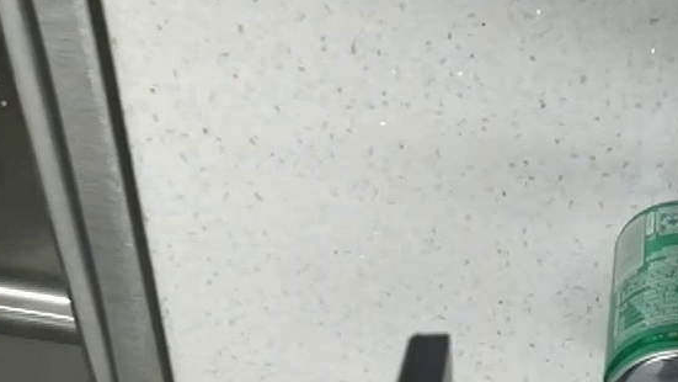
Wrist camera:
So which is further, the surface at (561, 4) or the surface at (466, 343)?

surface at (466, 343)

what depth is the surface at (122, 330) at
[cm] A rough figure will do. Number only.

50

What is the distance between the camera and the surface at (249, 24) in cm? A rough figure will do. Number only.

39

